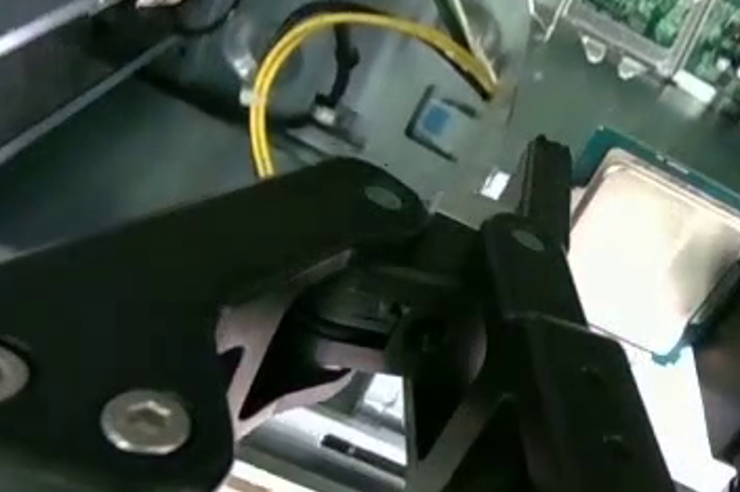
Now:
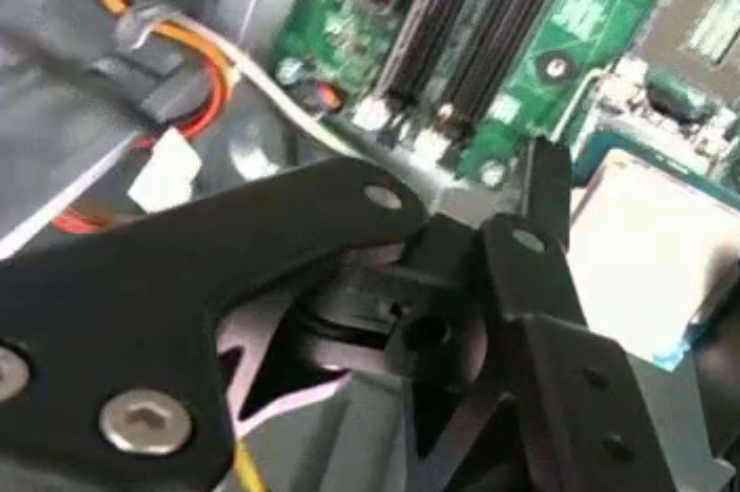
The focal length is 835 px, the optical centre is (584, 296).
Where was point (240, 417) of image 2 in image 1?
on the gripper
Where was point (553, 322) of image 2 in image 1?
on the gripper
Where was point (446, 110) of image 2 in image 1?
out of view
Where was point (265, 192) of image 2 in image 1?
on the gripper
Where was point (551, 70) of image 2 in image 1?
out of view
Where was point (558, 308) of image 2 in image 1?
on the gripper
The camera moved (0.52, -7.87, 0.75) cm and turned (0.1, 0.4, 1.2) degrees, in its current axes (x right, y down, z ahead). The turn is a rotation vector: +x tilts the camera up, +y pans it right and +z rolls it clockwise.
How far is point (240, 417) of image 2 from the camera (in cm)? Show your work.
Same point in image 1: it moves with the camera, so can't triangulate
Depth ≈ 9.4 cm
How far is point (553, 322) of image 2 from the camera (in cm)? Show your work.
Same point in image 1: it moves with the camera, so can't triangulate
Depth ≈ 9.4 cm
